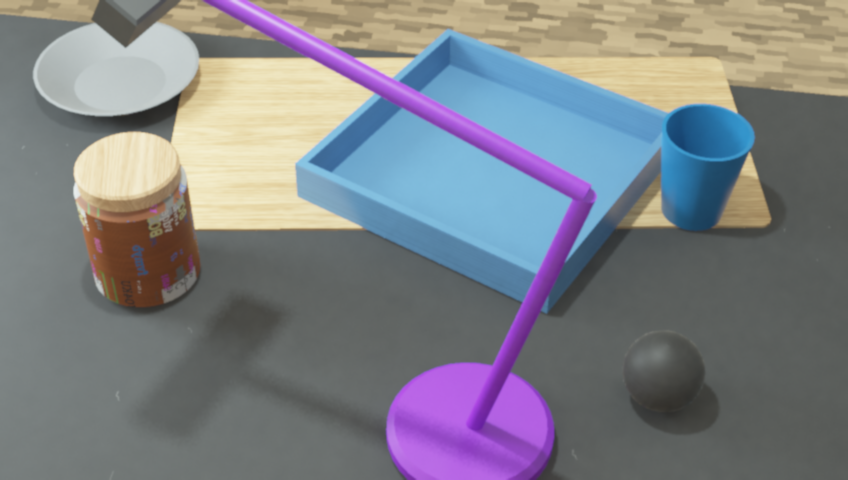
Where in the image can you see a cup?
(697, 178)

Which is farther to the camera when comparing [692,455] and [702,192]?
[702,192]

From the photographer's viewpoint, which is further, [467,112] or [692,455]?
[467,112]

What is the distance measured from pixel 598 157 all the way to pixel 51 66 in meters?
0.500

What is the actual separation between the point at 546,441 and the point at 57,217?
44.8 centimetres

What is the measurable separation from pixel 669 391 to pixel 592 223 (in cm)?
17.0

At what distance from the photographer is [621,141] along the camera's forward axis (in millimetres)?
1102

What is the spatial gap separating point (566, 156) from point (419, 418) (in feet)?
1.047

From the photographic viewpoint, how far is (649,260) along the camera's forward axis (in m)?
1.004

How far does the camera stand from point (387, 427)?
2.838 ft

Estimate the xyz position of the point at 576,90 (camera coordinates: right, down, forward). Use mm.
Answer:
(133, -131, 1111)

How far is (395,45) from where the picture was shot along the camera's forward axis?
2.617 meters

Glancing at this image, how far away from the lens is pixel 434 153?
1088 millimetres

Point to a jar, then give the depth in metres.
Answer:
(137,219), 0.895 metres

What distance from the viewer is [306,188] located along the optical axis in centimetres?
103.6

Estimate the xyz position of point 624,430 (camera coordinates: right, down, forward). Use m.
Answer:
(0.139, 0.132, 0.882)

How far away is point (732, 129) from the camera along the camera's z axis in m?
1.009

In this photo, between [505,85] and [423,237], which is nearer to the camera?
[423,237]

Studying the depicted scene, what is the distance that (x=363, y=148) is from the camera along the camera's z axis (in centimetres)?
109.1
